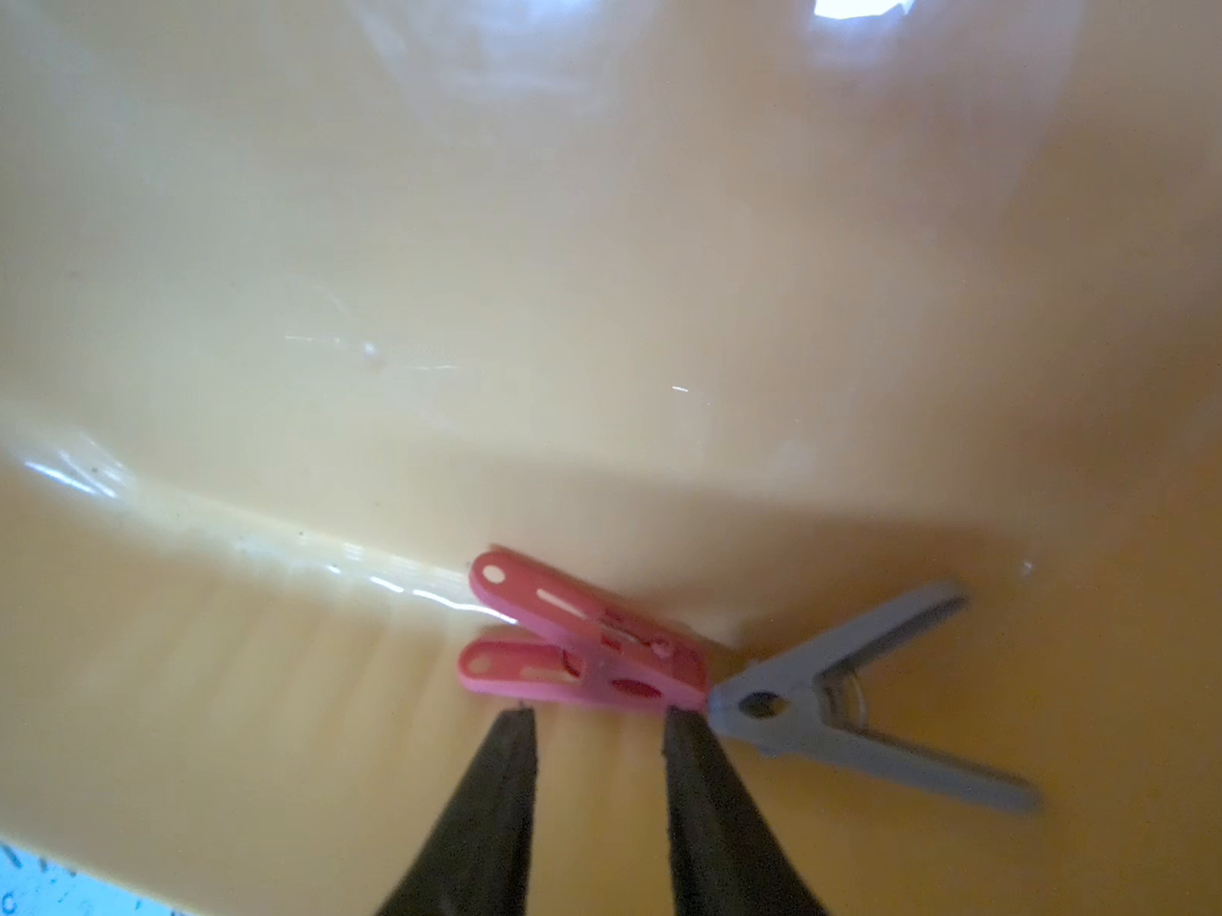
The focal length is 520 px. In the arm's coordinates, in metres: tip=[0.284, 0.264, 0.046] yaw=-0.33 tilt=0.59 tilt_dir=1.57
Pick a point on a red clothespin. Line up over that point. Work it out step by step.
Red clothespin: pixel (596, 655)
Spot straight below the gripper: (621, 698)
Error right in the image ~ -0.005 m
Error up in the image ~ 0.009 m
Image right, in the arm's axes = (cos(yaw), sin(yaw)) = (cos(-0.33), sin(-0.33)) = (0.946, -0.324)
Image up, in the arm's axes = (-sin(yaw), cos(yaw)) = (0.324, 0.946)
Move = error right * image right + error up * image up = -0.005 * (0.946, -0.324) + 0.009 * (0.324, 0.946) = (-0.002, 0.010) m
Goal = tip + move = (0.284, 0.264) + (-0.002, 0.010) = (0.282, 0.274) m
Distance to move = sqrt((-0.002)**2 + 0.010**2) = 0.010 m
Lined up already (within 0.02 m)? 0.010 < 0.02, so yes
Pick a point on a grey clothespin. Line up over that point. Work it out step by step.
Grey clothespin: pixel (780, 706)
Spot straight below the gripper: (621, 698)
Error right in the image ~ 0.035 m
Error up in the image ~ 0.000 m
Image right, in the arm's axes = (cos(yaw), sin(yaw)) = (cos(-0.33), sin(-0.33)) = (0.946, -0.324)
Image up, in the arm's axes = (-sin(yaw), cos(yaw)) = (0.324, 0.946)
Move = error right * image right + error up * image up = 0.035 * (0.946, -0.324) + 0.000 * (0.324, 0.946) = (0.033, -0.011) m
Goal = tip + move = (0.284, 0.264) + (0.033, -0.011) = (0.317, 0.253) m
Distance to move = sqrt(0.033**2 + (-0.011)**2) = 0.035 m
Lined up already (within 0.02 m)? 0.035 >= 0.02, so no
